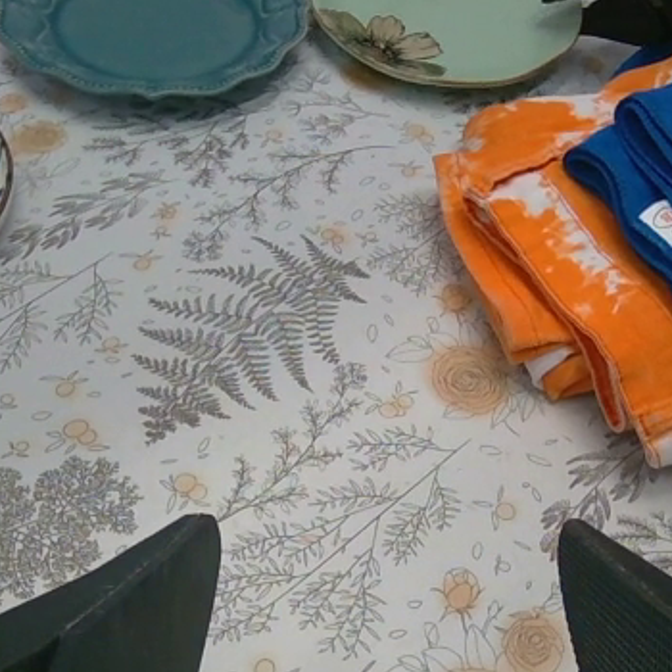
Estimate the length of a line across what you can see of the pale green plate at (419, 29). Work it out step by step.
Physical size ≈ 18.3 cm
Edge pixels: (325, 31), (578, 31)
Apparent size = 578 - 325 = 253 px
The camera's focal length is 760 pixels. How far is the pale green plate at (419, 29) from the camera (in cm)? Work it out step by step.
Distance = focal length · physical size / apparent size = 760 · 18.3 / 253 = 55.0 cm
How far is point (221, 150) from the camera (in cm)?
46.3
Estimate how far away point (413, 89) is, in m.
0.520
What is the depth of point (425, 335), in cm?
40.6
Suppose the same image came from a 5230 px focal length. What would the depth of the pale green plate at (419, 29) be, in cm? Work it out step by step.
Distance = focal length · physical size / apparent size = 5230 · 18.3 / 253 = 378.3 cm
